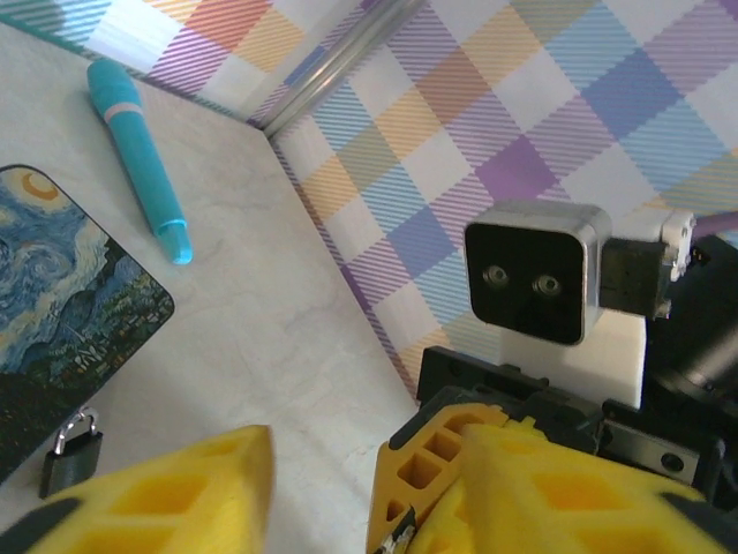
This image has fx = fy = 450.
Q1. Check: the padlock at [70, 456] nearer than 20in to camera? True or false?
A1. True

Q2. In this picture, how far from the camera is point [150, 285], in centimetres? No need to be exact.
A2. 30cm

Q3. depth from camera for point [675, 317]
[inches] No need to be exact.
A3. 7in

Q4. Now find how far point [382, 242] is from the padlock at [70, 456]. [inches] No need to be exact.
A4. 23in

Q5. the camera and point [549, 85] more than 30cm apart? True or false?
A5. True

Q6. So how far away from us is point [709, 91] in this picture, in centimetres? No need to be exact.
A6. 57cm

